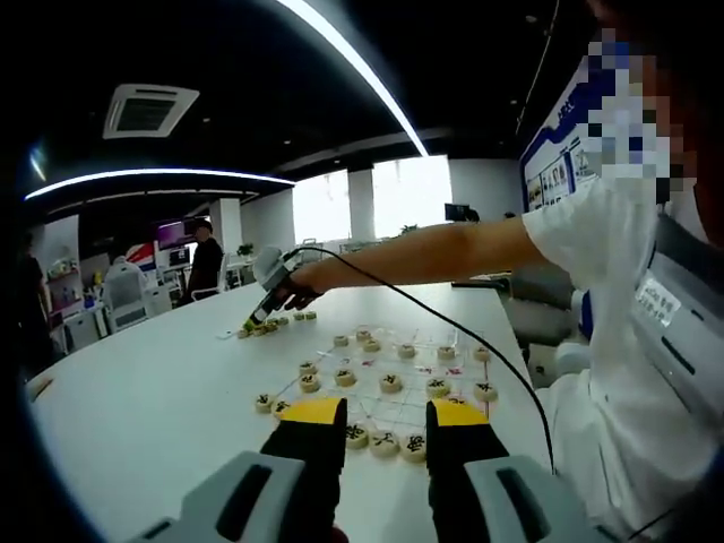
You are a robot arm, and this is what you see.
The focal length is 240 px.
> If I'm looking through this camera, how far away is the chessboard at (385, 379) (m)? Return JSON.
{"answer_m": 0.284}
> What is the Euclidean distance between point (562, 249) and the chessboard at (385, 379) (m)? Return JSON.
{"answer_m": 0.292}
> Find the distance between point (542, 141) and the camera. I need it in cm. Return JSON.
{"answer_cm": 231.5}
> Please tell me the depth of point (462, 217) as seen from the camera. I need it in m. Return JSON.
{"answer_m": 4.255}
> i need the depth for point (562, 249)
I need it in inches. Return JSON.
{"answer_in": 9.8}
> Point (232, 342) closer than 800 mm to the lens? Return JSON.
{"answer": true}
